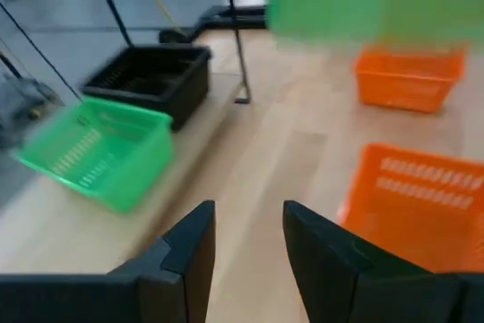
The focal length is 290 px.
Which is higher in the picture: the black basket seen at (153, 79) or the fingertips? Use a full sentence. In the picture, the black basket seen at (153, 79) appears higher than the fingertips.
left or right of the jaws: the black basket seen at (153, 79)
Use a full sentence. To center on the black basket seen at (153, 79), the arm must translate left.
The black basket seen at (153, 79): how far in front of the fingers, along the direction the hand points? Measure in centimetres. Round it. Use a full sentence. The axial distance from the jaws to the black basket seen at (153, 79) is 38 centimetres.
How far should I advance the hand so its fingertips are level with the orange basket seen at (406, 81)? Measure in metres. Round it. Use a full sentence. The axial distance from the jaws to the orange basket seen at (406, 81) is 0.26 metres.
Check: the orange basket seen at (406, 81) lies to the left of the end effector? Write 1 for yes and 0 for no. 0
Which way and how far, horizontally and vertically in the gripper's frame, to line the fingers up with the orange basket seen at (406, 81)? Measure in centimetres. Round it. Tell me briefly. Shift 21 centimetres right and 3 centimetres up.
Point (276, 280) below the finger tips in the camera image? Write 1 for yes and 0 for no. 1.
